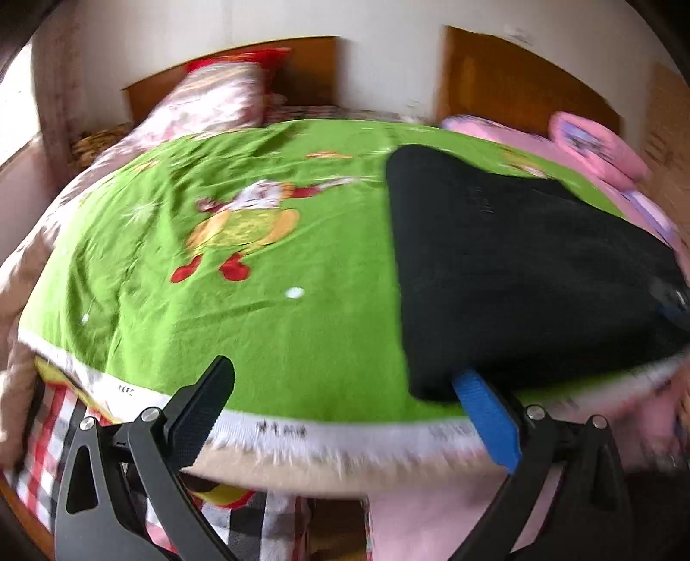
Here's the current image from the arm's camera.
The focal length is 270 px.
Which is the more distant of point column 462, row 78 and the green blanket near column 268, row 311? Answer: point column 462, row 78
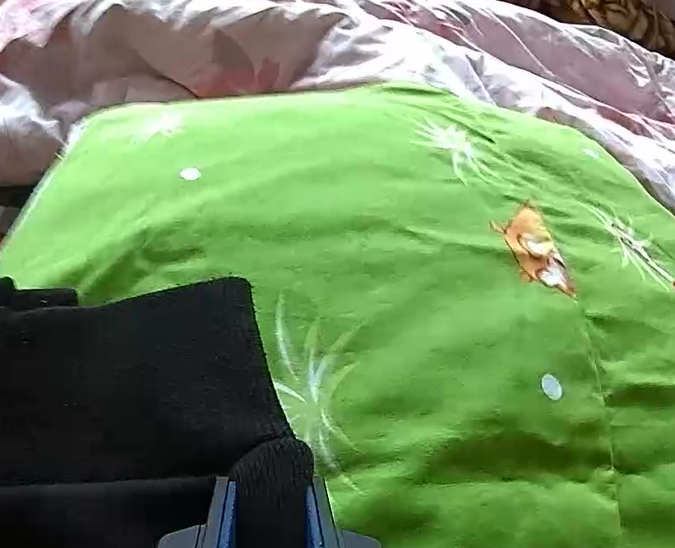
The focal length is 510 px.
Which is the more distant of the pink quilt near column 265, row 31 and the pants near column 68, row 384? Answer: the pink quilt
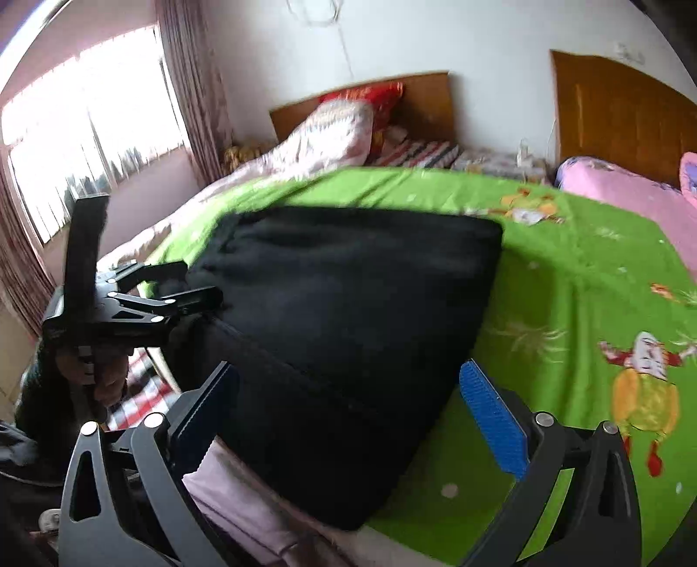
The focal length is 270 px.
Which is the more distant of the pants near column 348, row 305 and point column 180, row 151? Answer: point column 180, row 151
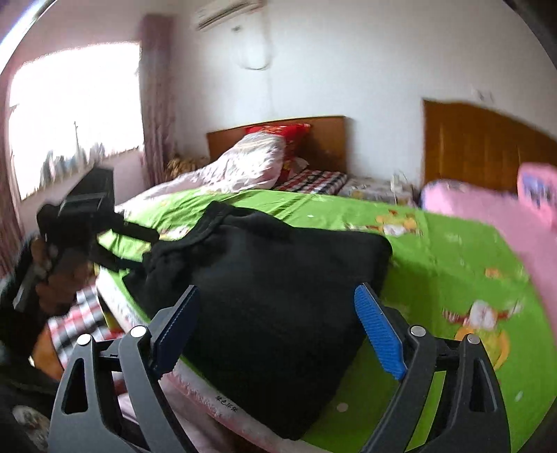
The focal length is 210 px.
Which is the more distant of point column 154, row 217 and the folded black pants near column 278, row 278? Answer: point column 154, row 217
